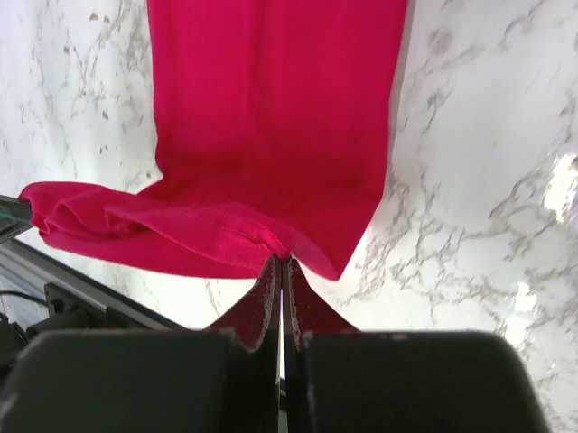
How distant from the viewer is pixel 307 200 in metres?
0.246

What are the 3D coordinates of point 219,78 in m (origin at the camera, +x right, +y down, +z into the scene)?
(-0.051, -0.106, 0.268)

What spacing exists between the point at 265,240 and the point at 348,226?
92 mm

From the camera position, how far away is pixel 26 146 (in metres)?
0.475

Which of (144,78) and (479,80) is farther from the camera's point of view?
(144,78)

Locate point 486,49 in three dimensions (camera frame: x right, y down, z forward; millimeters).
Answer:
(104, -88, 182)

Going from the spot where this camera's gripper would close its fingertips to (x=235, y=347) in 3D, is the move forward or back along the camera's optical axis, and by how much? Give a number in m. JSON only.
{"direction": "back", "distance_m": 0.110}

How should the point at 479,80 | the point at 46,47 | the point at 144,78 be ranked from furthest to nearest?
the point at 46,47 → the point at 144,78 → the point at 479,80

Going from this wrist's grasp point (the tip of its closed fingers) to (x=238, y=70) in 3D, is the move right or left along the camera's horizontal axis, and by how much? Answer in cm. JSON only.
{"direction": "left", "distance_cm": 3.4}

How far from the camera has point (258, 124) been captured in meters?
0.259

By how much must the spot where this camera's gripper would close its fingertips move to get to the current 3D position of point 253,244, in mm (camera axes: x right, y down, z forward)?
(-13, -9, 8)

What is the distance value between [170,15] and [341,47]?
15.0 centimetres

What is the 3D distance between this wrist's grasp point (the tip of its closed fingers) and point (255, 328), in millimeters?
72

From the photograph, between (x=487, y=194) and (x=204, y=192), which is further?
(x=204, y=192)

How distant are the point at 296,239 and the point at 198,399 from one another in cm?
12.0

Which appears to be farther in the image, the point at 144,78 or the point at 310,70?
the point at 144,78

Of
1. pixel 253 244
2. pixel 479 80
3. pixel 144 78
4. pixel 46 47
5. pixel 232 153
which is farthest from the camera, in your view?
pixel 46 47

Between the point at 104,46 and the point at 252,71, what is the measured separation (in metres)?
0.186

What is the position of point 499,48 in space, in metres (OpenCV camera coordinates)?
(0.109, -0.087, 0.179)

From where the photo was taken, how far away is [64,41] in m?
0.370

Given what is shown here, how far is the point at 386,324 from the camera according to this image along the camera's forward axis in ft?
0.833

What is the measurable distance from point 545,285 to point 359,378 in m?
0.215

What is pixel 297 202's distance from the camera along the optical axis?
0.250m

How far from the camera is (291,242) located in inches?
5.77

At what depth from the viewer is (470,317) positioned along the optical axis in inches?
8.70

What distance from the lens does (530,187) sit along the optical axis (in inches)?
7.35

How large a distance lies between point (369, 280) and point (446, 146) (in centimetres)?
10.5
